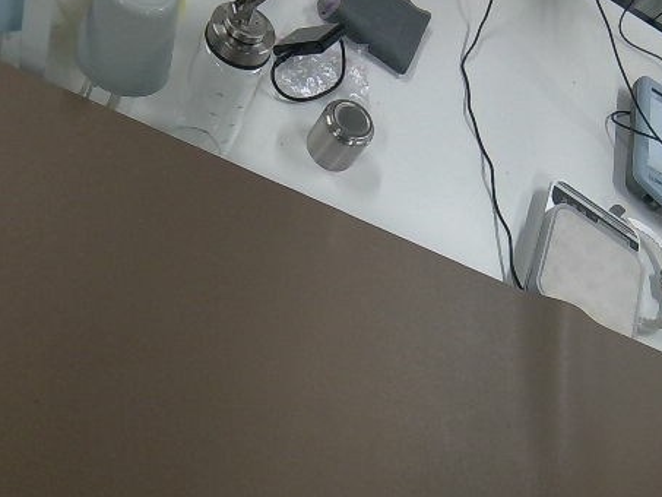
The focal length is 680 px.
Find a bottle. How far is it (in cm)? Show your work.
Location: (234, 50)
Edges: (199, 50), (260, 75)
Size in the image = √((260 − 199)² + (75 − 50)²) = 66 px
True size ≈ 4.9 cm
Depth = focal length × true size ÷ size in the image = 680 × 4.9 ÷ 66 = 50.5 cm
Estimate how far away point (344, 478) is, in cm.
47.9
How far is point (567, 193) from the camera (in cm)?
82.3
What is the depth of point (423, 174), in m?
0.767
